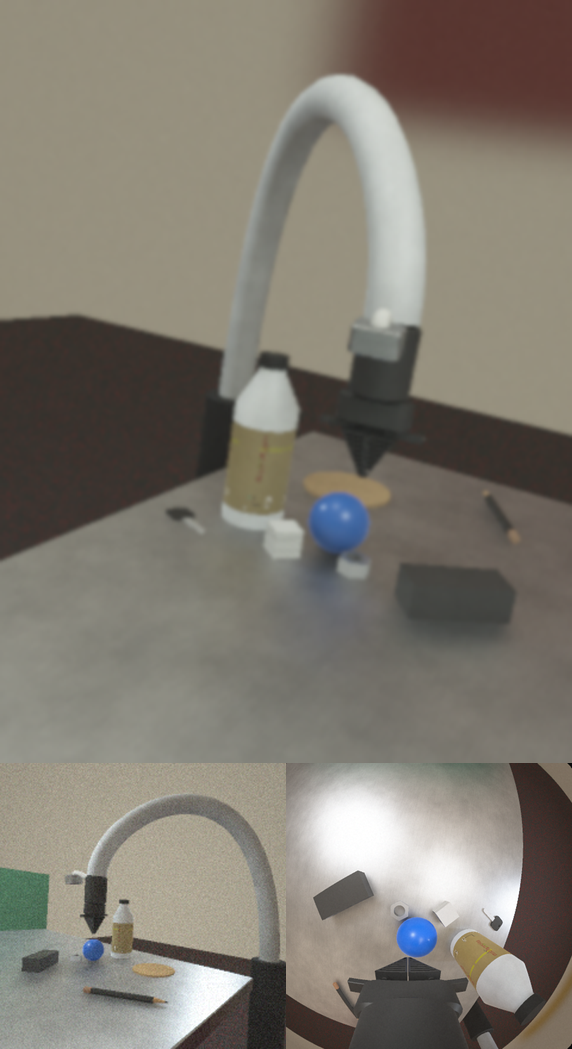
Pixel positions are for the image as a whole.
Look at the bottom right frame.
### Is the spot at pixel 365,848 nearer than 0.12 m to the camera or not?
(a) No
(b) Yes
a

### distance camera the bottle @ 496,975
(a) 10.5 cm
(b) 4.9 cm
a

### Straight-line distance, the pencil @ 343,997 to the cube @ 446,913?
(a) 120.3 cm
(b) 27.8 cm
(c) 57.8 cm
b

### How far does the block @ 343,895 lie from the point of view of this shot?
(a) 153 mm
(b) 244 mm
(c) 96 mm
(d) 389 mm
a

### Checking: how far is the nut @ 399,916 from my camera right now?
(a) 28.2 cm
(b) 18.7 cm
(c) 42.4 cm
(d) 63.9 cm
b

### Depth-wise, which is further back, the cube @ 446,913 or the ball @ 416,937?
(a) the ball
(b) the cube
b

